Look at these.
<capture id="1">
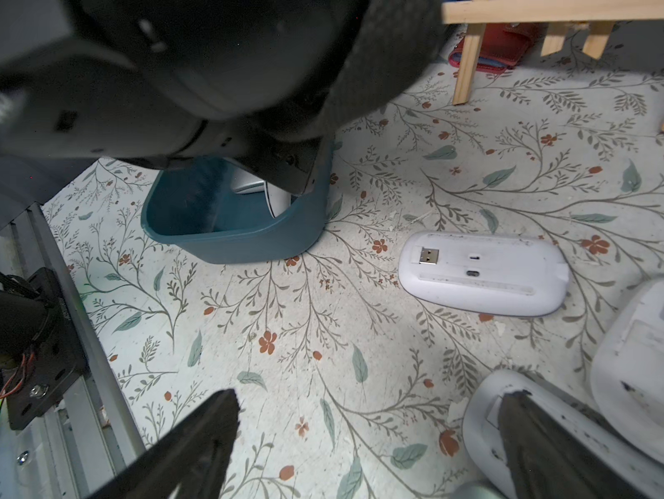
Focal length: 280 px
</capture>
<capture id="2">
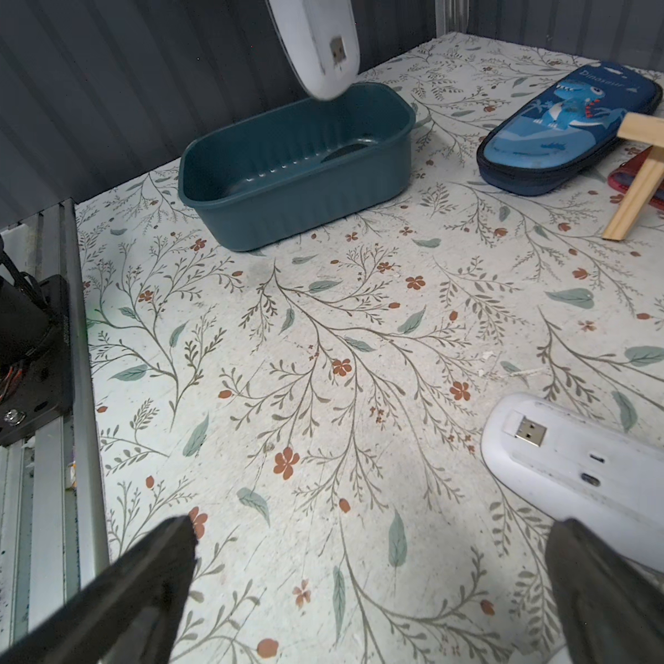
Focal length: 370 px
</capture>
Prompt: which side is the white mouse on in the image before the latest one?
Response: right

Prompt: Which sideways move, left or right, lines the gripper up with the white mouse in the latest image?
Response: right

